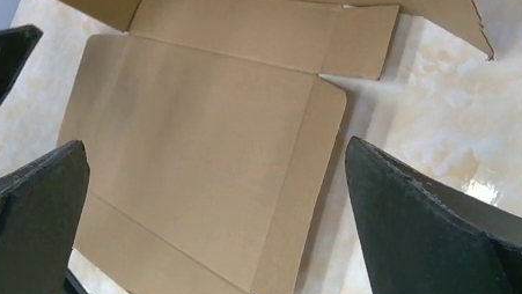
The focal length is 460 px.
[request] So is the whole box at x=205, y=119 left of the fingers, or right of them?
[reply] left
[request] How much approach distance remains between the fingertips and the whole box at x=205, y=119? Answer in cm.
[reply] 16.9 centimeters
